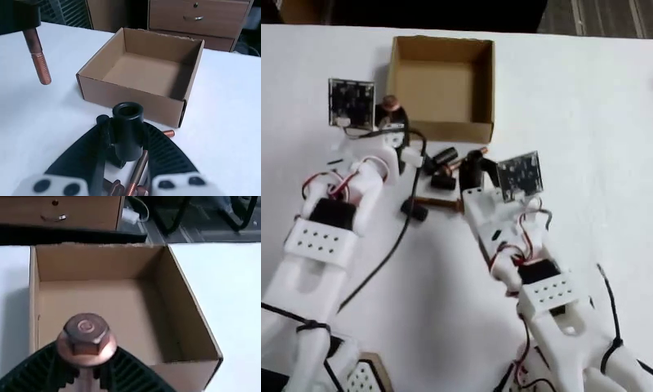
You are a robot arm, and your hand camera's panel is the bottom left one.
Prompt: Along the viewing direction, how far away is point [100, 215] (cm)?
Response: 124.4 centimeters.

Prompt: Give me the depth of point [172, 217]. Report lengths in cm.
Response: 196.0 centimeters.

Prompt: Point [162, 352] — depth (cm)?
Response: 33.0 centimeters.

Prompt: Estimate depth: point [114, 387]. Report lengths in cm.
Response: 10.2 centimeters.

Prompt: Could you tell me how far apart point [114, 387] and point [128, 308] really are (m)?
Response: 0.268 meters.

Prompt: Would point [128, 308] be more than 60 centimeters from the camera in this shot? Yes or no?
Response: No.

